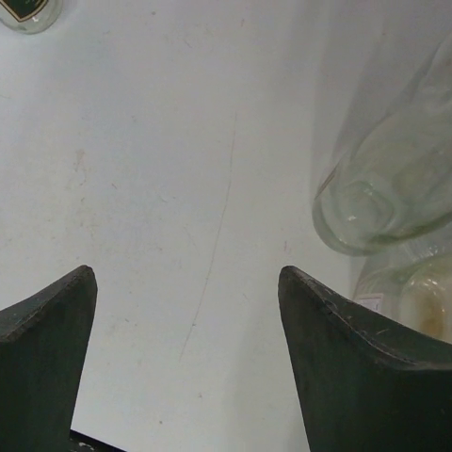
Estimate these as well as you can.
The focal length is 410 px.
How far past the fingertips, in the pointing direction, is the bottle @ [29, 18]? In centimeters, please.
39.6 cm
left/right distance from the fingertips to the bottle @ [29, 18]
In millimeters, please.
180 mm left
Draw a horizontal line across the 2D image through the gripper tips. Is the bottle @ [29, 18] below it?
no
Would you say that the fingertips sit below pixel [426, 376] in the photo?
no
